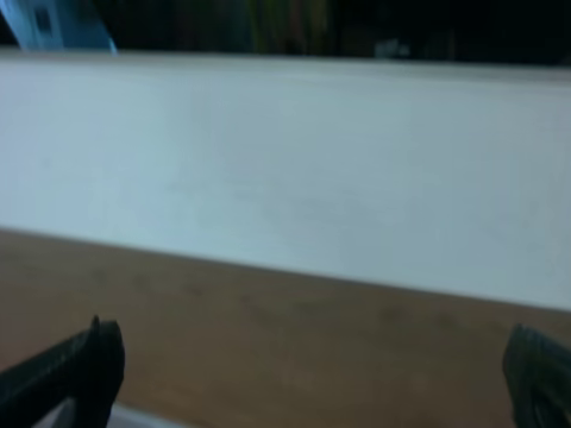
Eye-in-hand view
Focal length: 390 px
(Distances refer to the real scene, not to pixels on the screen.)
From point 481,159 to point 370,407 it is 15.4 in.
Looking through the camera, point 481,159 is about 22.5 in away.
The actual distance between point 275,170 and point 532,213 is close to 16.6 in.
The estimated depth of point 262,190 from the camera is 27.3 in.
The segment joining point 274,316 and point 262,190 has a length of 8.7 in.
Relative to the camera, point 532,213 sits at a depth of 22.8 in.
From the camera's viewpoint, the closer of point 274,316 and point 175,215 is point 274,316.
By my estimate, point 370,407 is 17.9 in from the camera.
